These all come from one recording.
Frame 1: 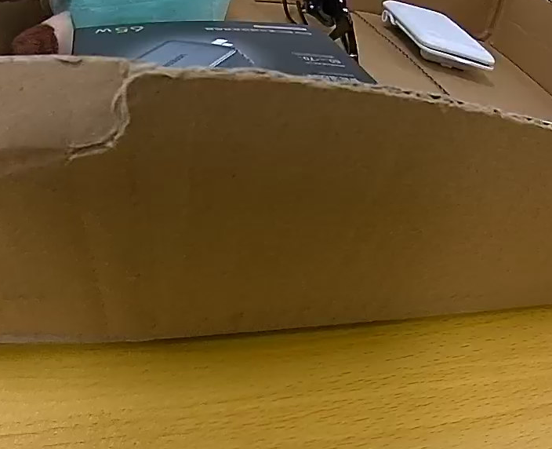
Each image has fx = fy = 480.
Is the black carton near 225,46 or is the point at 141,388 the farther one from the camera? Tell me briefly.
It would be the black carton near 225,46.
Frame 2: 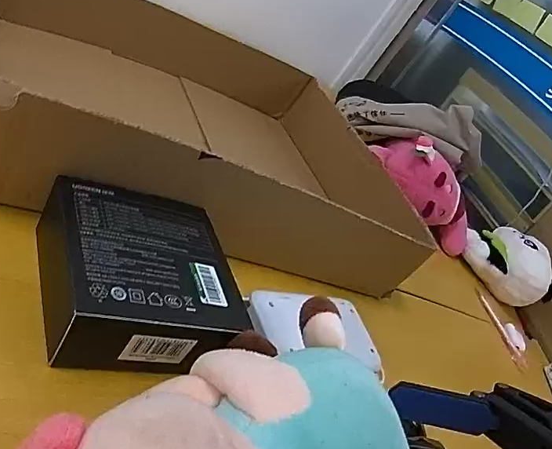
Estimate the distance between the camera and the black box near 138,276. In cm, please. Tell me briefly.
About 22.8 cm from the camera.
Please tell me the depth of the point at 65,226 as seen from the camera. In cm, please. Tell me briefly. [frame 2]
About 22.6 cm from the camera.
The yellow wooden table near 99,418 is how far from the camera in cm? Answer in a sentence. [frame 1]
The camera is 10.9 cm from the yellow wooden table near 99,418.
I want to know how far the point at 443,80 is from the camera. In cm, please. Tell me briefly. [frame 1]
32.1 cm or so.
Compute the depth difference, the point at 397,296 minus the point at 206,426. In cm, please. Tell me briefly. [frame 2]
About 39.2 cm.
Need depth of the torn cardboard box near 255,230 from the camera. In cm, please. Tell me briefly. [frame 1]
The depth is 9.9 cm.
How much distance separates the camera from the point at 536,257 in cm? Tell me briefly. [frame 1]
Around 13.8 cm.
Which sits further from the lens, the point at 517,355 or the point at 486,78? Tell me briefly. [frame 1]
The point at 486,78 is more distant.
